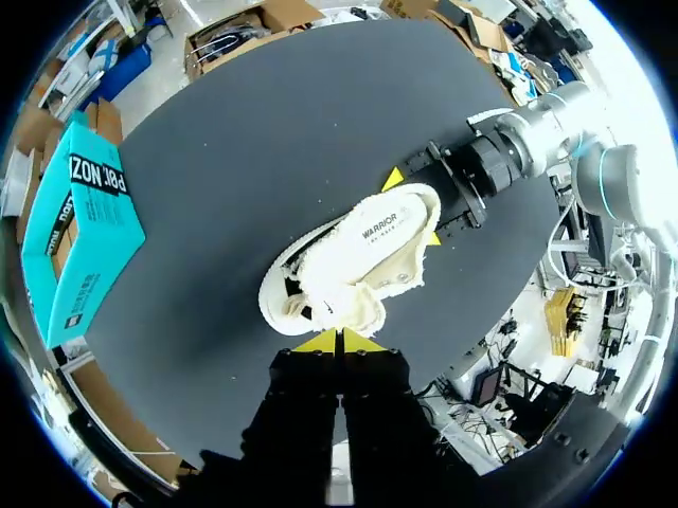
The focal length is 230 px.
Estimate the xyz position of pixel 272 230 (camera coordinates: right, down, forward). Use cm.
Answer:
(-8.9, -2.4, 28.2)

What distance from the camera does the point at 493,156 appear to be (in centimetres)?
19.3

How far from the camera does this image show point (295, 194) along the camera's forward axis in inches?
11.26

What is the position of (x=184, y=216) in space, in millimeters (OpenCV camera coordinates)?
(-224, -46, 262)

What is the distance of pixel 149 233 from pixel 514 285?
663 mm

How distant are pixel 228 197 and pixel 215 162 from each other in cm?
6.0

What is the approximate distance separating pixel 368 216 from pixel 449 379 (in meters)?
1.067

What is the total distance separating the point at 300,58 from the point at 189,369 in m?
0.558

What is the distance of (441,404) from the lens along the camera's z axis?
907mm

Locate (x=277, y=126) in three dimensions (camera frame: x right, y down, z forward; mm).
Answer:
(-93, -176, 280)

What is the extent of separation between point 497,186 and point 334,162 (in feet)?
0.695

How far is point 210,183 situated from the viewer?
267 mm

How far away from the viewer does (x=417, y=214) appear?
0.936 feet

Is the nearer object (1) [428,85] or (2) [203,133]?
(2) [203,133]

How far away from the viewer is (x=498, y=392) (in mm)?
854

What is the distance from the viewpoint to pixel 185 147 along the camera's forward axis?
258 mm

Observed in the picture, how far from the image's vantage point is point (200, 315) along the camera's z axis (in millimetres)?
266

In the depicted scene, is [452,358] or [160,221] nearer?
[160,221]

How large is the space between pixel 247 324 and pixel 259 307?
32 mm

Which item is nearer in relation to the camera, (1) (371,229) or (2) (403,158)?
(1) (371,229)

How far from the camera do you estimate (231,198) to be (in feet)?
0.896

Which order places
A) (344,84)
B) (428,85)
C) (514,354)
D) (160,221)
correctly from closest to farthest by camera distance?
(160,221)
(344,84)
(428,85)
(514,354)

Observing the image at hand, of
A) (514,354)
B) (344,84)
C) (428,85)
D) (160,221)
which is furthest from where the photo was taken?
(514,354)
